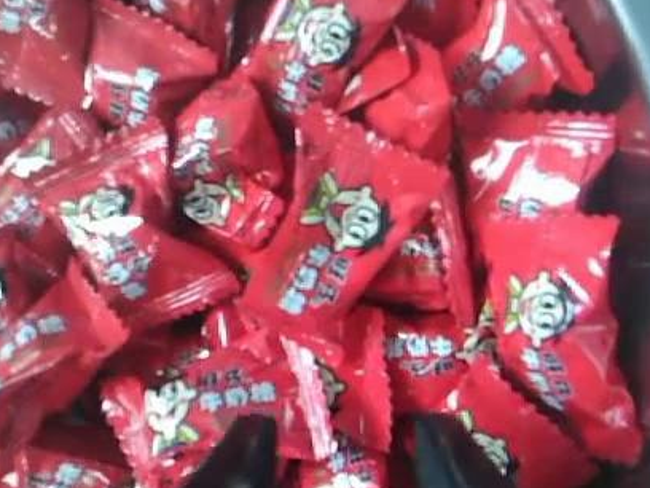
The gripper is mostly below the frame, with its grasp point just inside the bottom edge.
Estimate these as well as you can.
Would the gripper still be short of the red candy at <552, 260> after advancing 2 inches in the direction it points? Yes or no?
No
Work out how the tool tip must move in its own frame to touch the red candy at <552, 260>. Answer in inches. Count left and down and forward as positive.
[-1.4, -1.0, 1.0]
